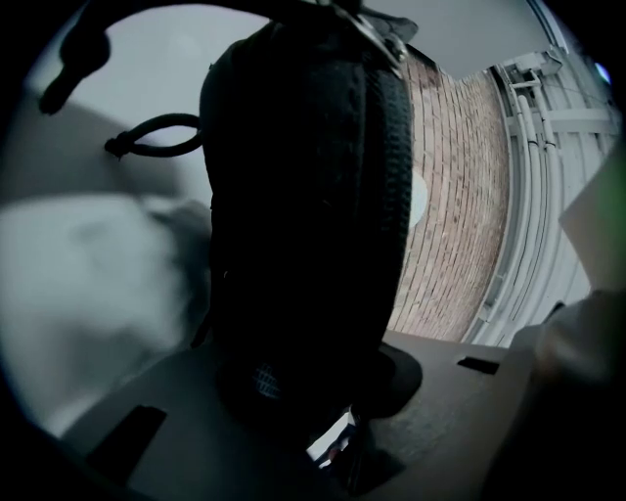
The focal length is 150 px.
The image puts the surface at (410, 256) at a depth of 505 mm.
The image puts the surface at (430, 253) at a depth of 527 mm.
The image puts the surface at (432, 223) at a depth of 489 mm.
